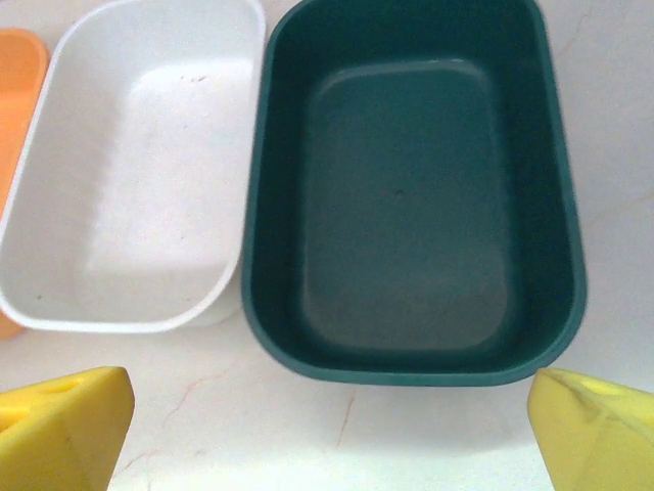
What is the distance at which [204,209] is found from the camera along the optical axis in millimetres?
300

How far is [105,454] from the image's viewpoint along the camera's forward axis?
8.5 cm

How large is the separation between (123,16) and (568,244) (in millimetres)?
341

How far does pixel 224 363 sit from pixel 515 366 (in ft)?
0.575

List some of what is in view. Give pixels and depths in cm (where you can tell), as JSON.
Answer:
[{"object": "white bin", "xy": [133, 174], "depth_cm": 32.2}, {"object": "dark green bin", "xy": [418, 204], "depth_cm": 27.0}, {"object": "orange bin", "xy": [15, 82]}]

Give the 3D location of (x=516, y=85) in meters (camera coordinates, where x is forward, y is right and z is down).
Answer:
(0.248, 0.119, -0.099)

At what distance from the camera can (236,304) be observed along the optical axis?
0.256 metres

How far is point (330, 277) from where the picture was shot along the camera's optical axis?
0.265 metres

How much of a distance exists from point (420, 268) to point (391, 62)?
161 millimetres

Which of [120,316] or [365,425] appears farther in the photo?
[120,316]

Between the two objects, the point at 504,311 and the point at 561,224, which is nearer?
the point at 561,224

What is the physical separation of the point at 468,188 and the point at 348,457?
0.184 meters

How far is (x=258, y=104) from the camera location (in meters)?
0.242

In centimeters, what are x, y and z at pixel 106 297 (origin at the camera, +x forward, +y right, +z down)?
(29.1, -15.9, 3.8)

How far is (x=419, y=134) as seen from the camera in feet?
0.937

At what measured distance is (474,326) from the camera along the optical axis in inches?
9.35

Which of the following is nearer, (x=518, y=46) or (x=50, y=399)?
(x=50, y=399)

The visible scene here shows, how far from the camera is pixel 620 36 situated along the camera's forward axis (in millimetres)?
284
